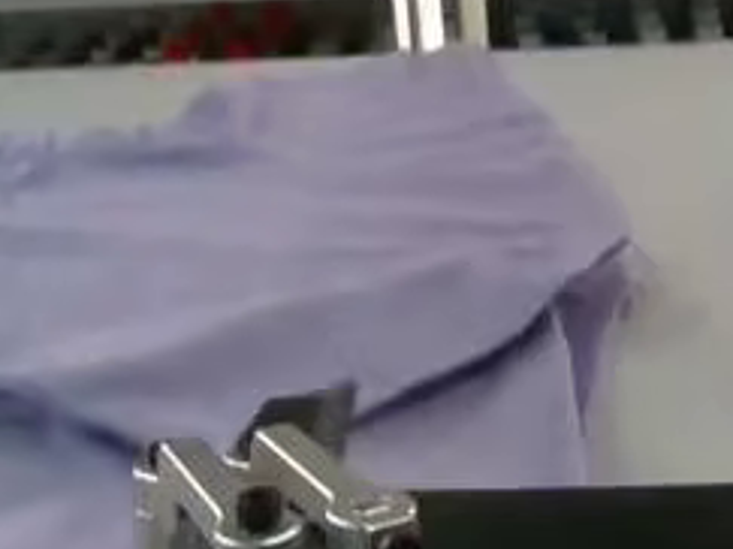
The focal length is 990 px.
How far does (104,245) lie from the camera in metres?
0.418

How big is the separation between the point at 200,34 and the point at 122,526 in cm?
104.6

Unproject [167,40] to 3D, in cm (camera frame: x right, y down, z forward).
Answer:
(-25.8, -31.0, 133.9)

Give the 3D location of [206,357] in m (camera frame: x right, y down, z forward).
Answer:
(-0.048, 0.025, 0.327)

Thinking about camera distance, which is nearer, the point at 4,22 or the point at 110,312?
the point at 110,312

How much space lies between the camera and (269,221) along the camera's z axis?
419 millimetres

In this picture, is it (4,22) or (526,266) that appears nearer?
(526,266)

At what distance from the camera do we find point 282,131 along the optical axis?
48.9 centimetres

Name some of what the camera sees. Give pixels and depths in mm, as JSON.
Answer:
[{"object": "T-shirt", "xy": [70, 297], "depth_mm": 388}]

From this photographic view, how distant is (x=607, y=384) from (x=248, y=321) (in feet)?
0.390

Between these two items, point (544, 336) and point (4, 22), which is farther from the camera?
point (4, 22)

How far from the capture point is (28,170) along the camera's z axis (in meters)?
0.481

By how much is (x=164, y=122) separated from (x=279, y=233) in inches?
5.68

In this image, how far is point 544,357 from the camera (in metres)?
0.310

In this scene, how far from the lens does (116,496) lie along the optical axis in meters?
0.294

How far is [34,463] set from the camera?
31.1cm

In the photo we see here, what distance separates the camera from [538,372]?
306mm

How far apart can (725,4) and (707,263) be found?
3.154ft
